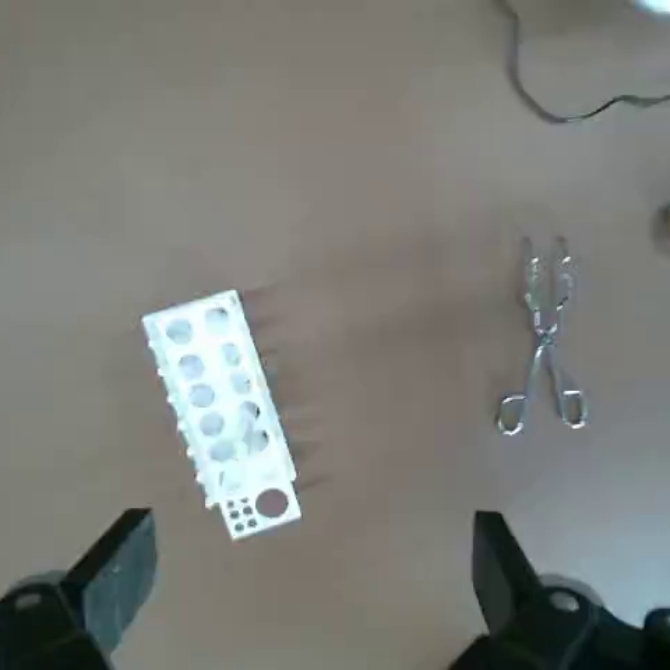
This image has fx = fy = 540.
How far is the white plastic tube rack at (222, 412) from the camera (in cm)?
51.3
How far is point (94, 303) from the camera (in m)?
0.554
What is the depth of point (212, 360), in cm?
48.5
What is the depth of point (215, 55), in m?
0.533
